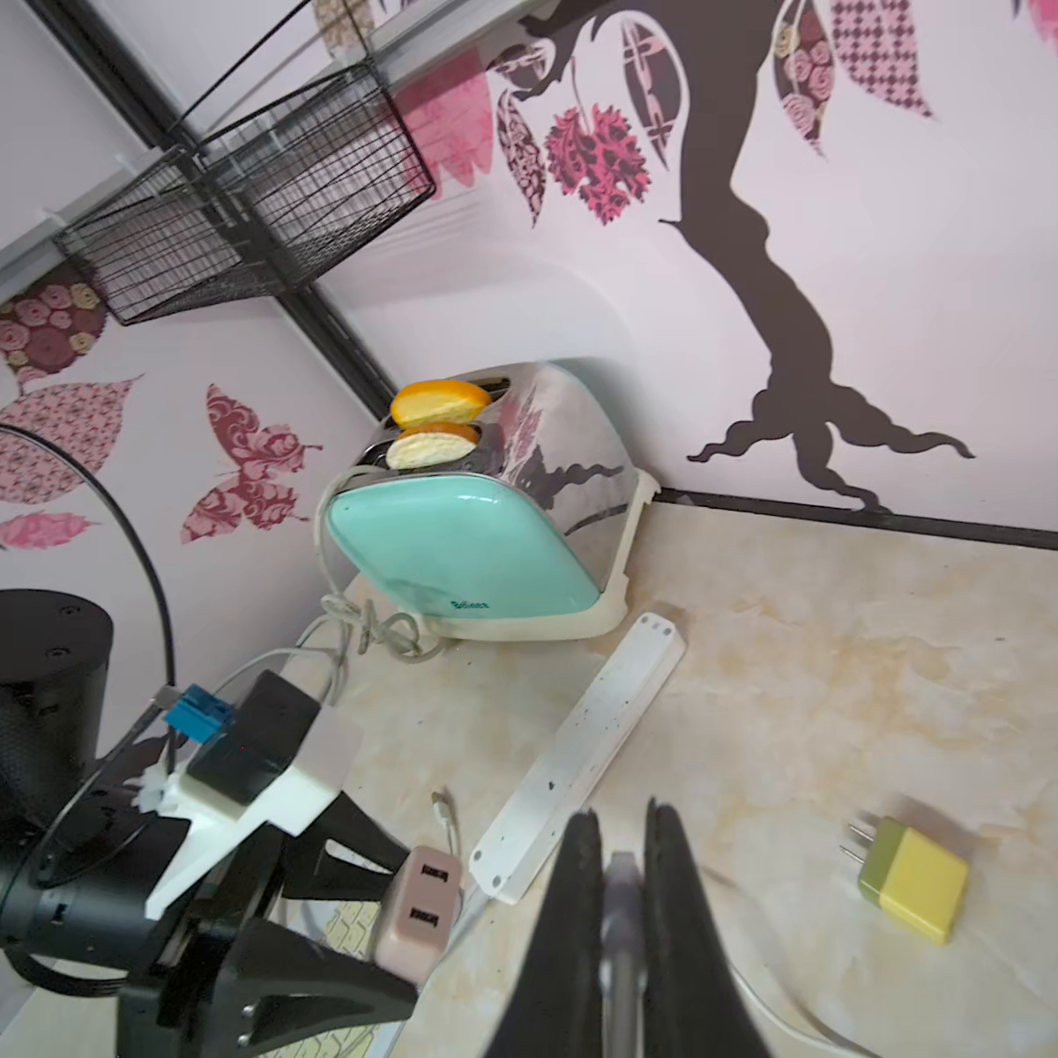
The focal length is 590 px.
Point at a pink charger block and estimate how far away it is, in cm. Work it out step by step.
Pixel: (418, 909)
Edge pixels: (383, 903), (451, 926)
Size in the image = √((451 − 383)² + (926 − 903)²) = 72 px
True size ≈ 3.1 cm
Depth = focal length × true size ÷ size in the image = 590 × 3.1 ÷ 72 = 25.4 cm
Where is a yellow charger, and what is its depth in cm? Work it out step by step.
Pixel: (912, 875)
Edge pixels: (883, 909), (926, 836)
Size in the image = √((926 − 883)² + (909 − 836)²) = 85 px
True size ≈ 4.3 cm
Depth = focal length × true size ÷ size in the image = 590 × 4.3 ÷ 85 = 29.8 cm
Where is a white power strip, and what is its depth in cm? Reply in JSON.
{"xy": [518, 843], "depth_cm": 42.7}
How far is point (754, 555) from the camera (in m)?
0.538
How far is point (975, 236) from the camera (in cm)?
34.7
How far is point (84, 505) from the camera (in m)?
0.614
